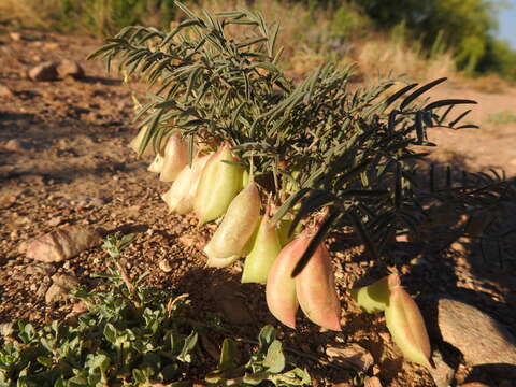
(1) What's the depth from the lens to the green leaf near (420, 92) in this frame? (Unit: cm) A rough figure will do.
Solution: 20 cm.
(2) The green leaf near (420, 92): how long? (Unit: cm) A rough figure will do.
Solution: 2 cm.
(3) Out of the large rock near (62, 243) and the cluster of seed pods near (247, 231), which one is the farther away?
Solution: The large rock.
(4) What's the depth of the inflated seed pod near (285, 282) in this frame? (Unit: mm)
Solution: 187 mm.
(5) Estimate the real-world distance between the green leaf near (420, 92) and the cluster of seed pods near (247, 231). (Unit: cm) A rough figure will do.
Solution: 9 cm.
